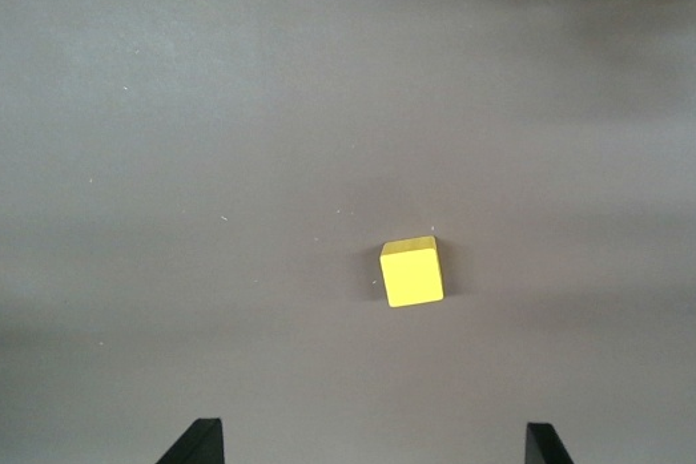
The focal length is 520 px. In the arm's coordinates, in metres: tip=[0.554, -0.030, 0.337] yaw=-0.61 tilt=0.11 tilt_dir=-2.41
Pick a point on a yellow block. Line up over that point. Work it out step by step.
Yellow block: at (407, 259)
Where the gripper would land: (407, 230)
Gap right in the picture ≈ 0.001 m
Gap up in the picture ≈ -0.016 m
Picture right, in the arm's axes = (cos(yaw), sin(yaw)) = (cos(-0.61), sin(-0.61)) = (0.820, -0.573)
Picture up, in the arm's axes = (-sin(yaw), cos(yaw)) = (0.573, 0.820)
Move = gap right * picture right + gap up * picture up = 0.001 * (0.820, -0.573) + (-0.016) * (0.573, 0.820) = (-0.008, -0.014) m
Target = tip + move = (0.554, -0.030) + (-0.008, -0.014) = (0.546, -0.044) m
Distance to move = sqrt((-0.008)^2 + (-0.014)^2) = 0.016 m
Lined up already (within 0.02 m)? 0.016 < 0.02, so yes
